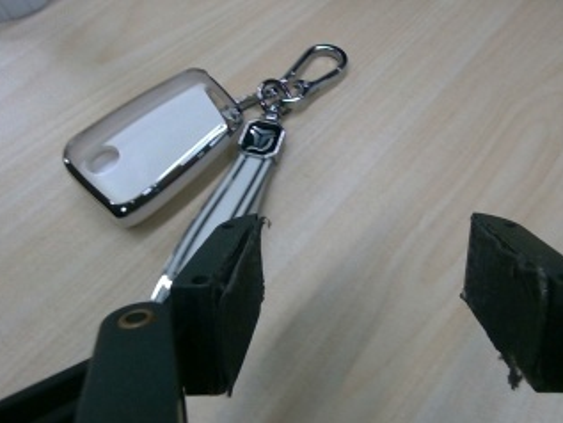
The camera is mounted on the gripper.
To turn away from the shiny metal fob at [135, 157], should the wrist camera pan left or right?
Right
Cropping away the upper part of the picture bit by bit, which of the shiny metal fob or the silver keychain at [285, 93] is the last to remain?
The shiny metal fob
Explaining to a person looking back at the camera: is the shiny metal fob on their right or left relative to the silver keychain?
Right
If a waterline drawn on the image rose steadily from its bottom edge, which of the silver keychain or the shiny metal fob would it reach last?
The silver keychain
